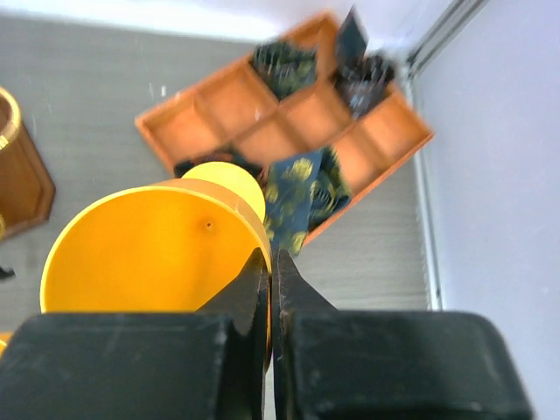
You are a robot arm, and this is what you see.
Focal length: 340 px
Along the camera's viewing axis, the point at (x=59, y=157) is 0.456 metres out.
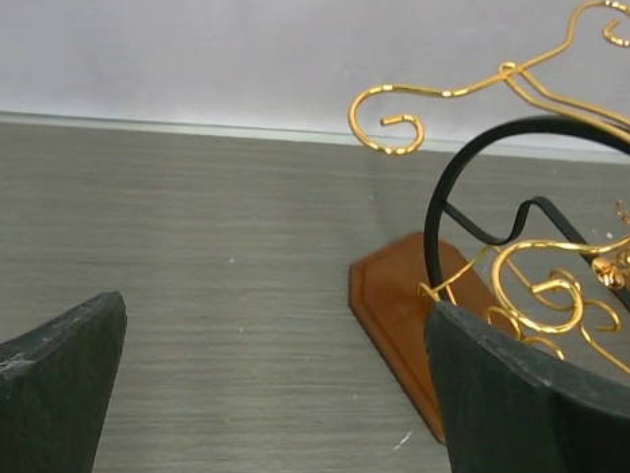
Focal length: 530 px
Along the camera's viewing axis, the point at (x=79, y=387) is 0.113 metres out.
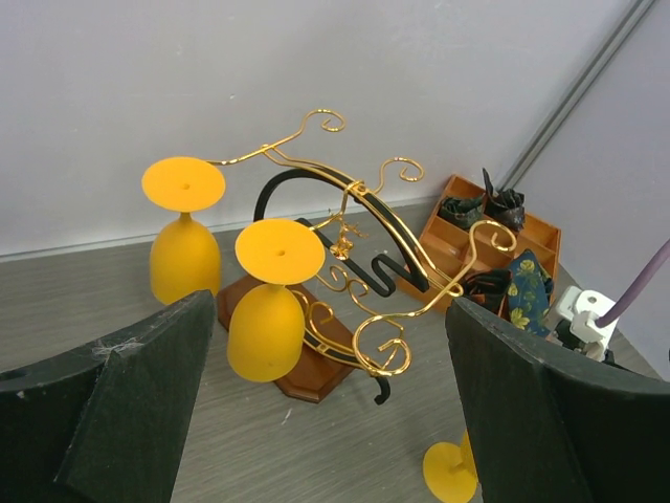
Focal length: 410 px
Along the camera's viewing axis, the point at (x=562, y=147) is 0.895 metres out.
